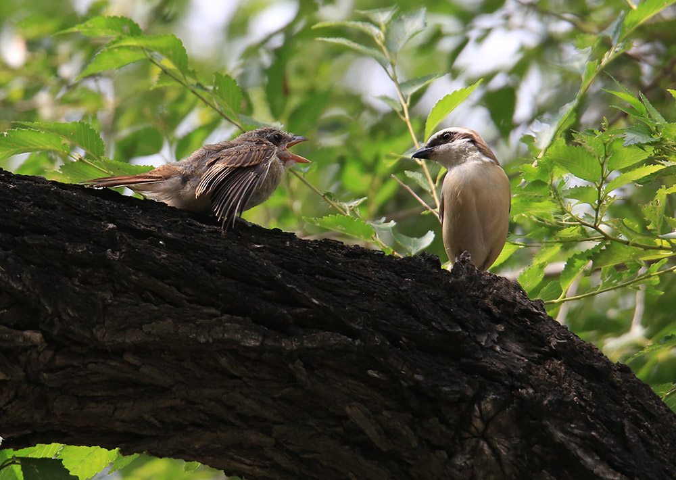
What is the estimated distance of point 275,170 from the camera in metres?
8.40

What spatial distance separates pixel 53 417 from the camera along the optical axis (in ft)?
18.1

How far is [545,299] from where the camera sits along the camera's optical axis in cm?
842

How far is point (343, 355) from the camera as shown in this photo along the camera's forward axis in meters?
5.79

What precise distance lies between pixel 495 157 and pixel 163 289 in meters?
5.11

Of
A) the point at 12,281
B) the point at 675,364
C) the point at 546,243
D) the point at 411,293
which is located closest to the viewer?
the point at 12,281

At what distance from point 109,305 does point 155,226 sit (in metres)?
0.65

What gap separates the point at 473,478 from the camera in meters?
5.64

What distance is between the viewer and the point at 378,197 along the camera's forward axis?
1233 centimetres

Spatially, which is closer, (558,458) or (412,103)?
(558,458)

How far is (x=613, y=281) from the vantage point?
8133 mm

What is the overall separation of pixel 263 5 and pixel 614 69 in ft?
16.6

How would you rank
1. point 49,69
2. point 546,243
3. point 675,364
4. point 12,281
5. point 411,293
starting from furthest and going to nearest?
point 49,69
point 675,364
point 546,243
point 411,293
point 12,281

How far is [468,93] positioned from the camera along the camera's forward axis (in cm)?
833

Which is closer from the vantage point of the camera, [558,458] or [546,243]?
[558,458]

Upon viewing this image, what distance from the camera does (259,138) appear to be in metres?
8.80

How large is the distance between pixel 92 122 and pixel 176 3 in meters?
5.58

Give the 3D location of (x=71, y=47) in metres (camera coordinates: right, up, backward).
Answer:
(-3.26, 2.35, -16.55)

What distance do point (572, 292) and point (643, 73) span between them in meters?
4.12

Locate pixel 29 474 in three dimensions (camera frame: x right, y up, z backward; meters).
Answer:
(-1.32, -1.00, -5.80)

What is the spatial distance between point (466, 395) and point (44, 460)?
185 cm

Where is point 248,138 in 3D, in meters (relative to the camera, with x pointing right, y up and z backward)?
(-0.58, 0.65, -8.73)

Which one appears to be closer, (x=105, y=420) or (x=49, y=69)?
(x=105, y=420)
